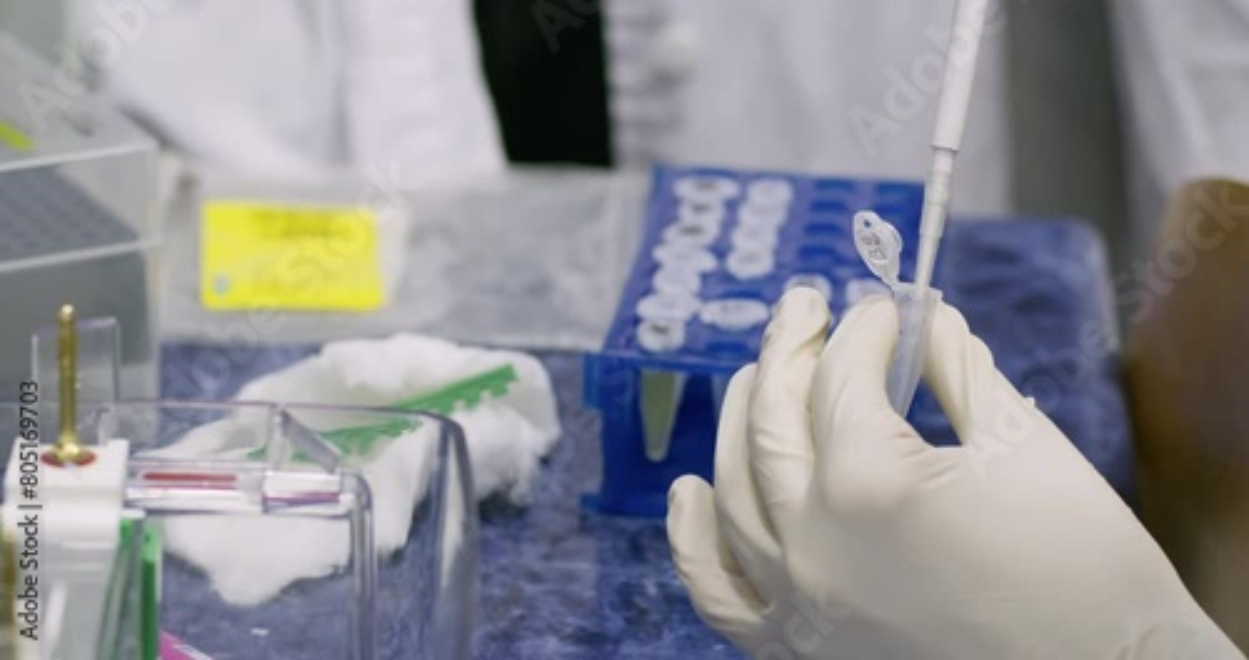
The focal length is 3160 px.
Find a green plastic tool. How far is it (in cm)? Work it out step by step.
Location: (420, 403)
Edge pixels: (251, 458), (515, 373)
Size in the image = sqrt((515 - 251)**2 + (458 - 373)**2) = 277 px
Actual size ~ 9.0 cm
Distance = focal length * actual size / size in the image = 3160 * 9.0 / 277 = 102.7 cm
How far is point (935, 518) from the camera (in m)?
0.827
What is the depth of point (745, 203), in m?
1.119
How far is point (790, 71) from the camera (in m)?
1.436
